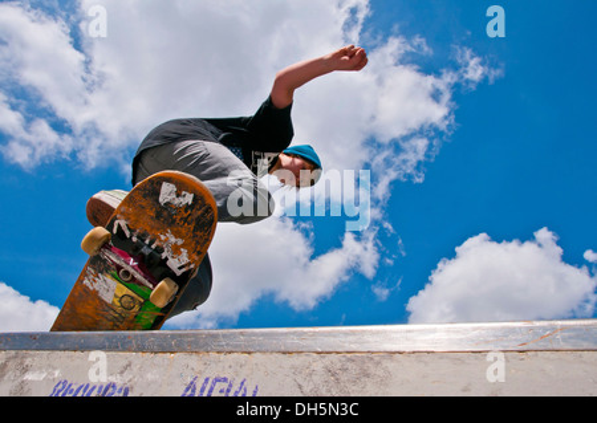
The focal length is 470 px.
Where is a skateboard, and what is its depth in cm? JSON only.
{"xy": [142, 256], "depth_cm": 104.0}
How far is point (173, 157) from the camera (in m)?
1.22
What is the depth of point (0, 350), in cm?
84.7
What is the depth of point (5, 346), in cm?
85.0
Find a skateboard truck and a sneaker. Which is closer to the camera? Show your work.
Skateboard truck: at (130, 265), depth ≈ 103.3 cm
Sneaker: at (104, 206), depth ≈ 121.5 cm
Compare the depths: 103.3 < 121.5
Closer to the camera: skateboard truck
